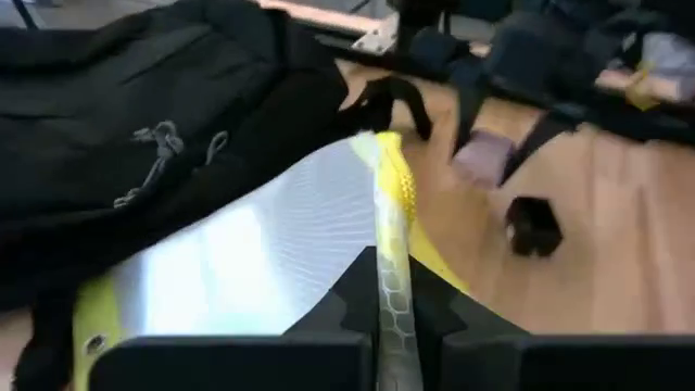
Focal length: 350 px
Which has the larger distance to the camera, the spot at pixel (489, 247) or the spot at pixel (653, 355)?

spot at pixel (489, 247)

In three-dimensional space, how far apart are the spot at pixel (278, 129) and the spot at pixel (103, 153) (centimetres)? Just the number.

14.3

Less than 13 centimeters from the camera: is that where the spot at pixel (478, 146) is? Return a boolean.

False

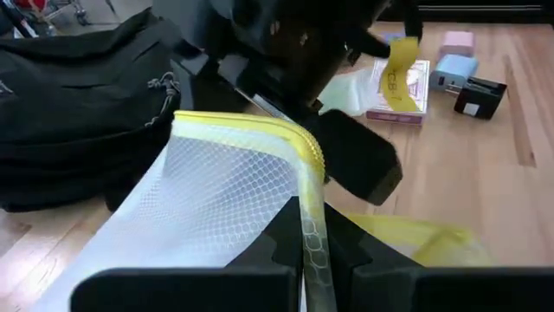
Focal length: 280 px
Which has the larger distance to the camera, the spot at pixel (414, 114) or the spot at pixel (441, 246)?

spot at pixel (414, 114)

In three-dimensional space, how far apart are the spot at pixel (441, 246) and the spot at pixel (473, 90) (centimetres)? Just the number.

17.5

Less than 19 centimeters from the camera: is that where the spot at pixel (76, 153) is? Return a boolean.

False

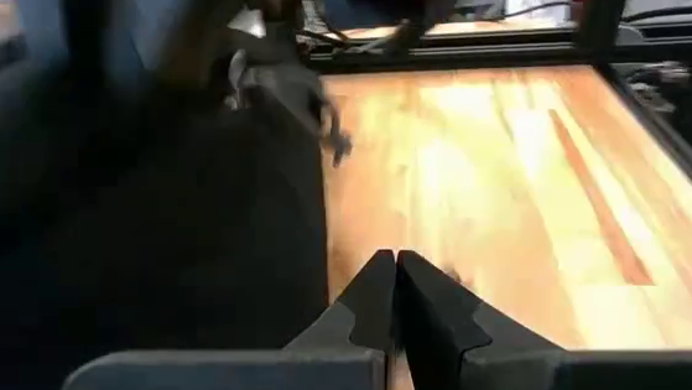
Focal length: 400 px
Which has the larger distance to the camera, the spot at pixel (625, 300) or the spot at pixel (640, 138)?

spot at pixel (640, 138)

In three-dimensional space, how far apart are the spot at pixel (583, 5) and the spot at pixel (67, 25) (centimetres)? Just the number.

48.1

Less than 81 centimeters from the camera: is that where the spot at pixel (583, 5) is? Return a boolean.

True

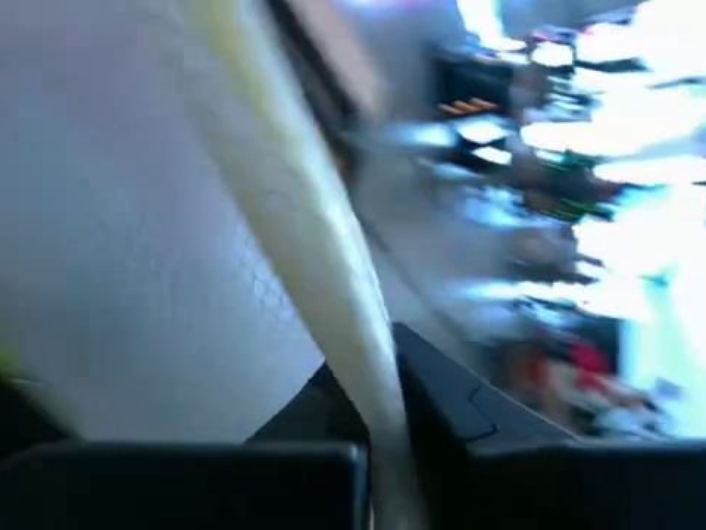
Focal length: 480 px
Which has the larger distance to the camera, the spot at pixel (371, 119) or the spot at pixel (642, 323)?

spot at pixel (642, 323)

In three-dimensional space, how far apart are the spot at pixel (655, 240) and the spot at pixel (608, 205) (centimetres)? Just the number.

38.9

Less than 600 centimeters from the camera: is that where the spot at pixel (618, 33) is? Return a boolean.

True

